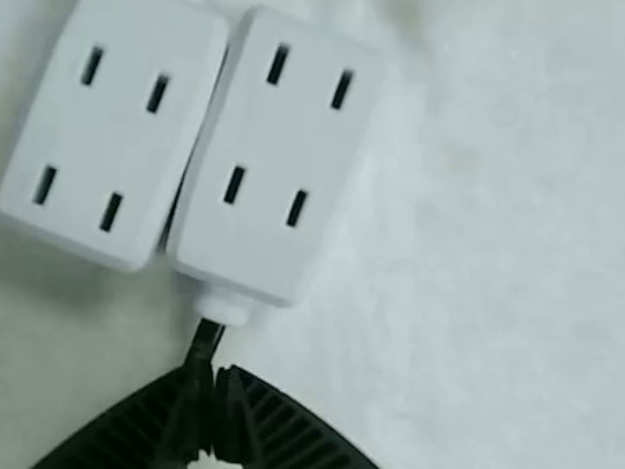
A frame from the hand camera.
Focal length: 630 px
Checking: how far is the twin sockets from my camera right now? The range from the camera to the twin sockets is 11.1 centimeters.
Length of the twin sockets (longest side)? End to end, the twin sockets spans about 4.7 centimeters.
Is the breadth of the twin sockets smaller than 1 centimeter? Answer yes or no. No.
